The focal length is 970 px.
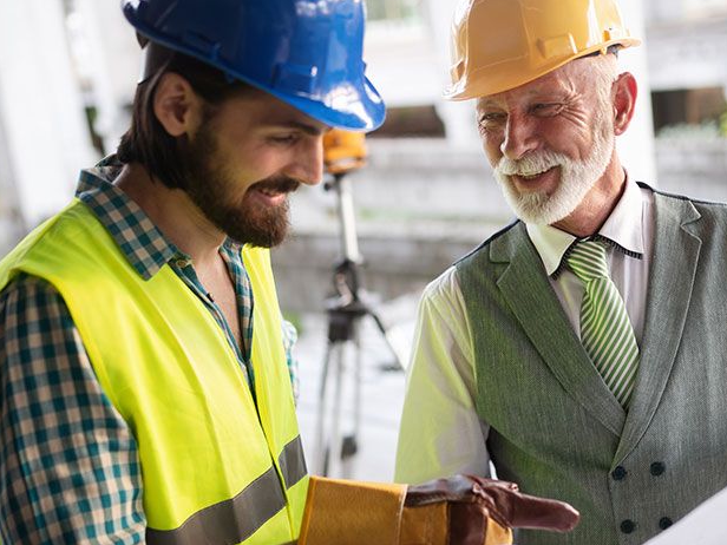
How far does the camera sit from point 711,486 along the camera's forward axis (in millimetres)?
1430

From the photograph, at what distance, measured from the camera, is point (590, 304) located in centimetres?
148

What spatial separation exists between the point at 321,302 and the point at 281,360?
9.27 meters

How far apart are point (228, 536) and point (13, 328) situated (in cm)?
41

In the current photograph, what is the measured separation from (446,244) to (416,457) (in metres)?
8.10

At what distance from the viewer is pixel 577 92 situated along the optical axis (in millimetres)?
1536

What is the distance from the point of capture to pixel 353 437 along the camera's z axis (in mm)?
3925

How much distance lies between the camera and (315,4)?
4.06ft

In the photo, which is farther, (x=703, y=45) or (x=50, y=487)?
(x=703, y=45)

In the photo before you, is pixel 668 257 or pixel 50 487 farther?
pixel 668 257

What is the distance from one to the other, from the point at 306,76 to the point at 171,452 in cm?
50

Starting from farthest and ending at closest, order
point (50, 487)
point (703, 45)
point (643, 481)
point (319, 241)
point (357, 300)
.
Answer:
point (703, 45), point (319, 241), point (357, 300), point (643, 481), point (50, 487)

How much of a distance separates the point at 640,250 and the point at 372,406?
314 centimetres

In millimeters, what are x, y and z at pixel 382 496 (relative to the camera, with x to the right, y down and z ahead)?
(21, 244, 1047)

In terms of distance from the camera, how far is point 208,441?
1.23 meters

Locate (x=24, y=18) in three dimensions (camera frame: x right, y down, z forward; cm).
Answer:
(-304, -228, 873)

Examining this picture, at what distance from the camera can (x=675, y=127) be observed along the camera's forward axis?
1606 centimetres

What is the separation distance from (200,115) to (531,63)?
0.54 meters

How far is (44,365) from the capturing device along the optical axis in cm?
106

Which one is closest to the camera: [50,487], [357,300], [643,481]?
[50,487]

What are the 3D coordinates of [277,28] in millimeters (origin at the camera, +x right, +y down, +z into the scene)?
(-106, -303, 1209)

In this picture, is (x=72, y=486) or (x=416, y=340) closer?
(x=72, y=486)

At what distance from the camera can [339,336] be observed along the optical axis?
3430 millimetres
